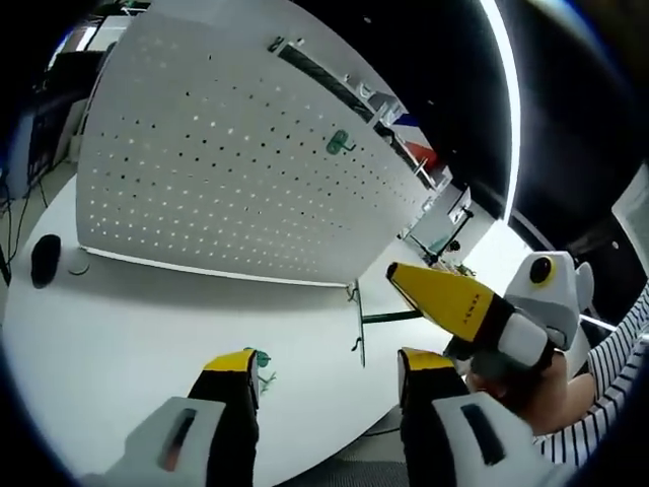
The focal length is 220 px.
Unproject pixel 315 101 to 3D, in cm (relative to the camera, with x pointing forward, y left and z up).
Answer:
(24.7, 1.5, 20.8)

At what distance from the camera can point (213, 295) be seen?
33.9 centimetres

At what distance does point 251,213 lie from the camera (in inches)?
13.03

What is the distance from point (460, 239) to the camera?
4.68 meters

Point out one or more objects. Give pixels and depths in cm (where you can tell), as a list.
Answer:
- green hook assembly [261,362]
- perforated mounting plate [223,183]: 27.2 cm
- white desk [111,325]

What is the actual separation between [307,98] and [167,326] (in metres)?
0.38

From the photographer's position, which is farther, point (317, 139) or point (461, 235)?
point (461, 235)

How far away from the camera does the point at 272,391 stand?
0.27 meters

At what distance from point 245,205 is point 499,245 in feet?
19.12

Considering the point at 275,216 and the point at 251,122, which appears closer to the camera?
the point at 251,122

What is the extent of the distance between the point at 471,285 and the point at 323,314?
441 mm

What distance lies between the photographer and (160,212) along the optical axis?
0.24m

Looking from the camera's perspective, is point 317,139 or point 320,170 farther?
point 320,170

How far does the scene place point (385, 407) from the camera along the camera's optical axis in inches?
13.67

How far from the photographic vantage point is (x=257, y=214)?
337 millimetres

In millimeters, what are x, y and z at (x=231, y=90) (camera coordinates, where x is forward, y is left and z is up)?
(188, 115, 194)

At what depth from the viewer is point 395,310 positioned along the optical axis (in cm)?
73.1

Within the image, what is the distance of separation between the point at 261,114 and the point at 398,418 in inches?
23.16
